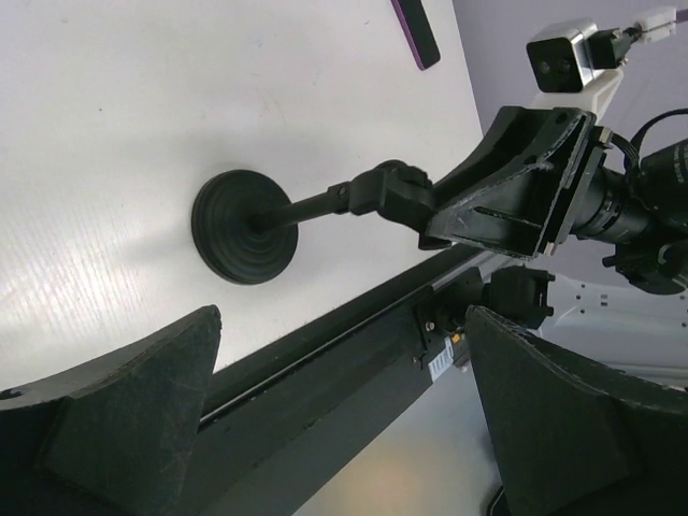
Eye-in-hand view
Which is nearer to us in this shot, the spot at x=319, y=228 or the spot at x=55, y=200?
the spot at x=55, y=200

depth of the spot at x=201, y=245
about 36.3 cm

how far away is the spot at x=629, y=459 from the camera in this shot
about 6.2 cm

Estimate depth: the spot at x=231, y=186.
about 39.1 cm

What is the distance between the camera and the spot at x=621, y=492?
about 6.7 cm

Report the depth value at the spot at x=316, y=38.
about 50.2 cm

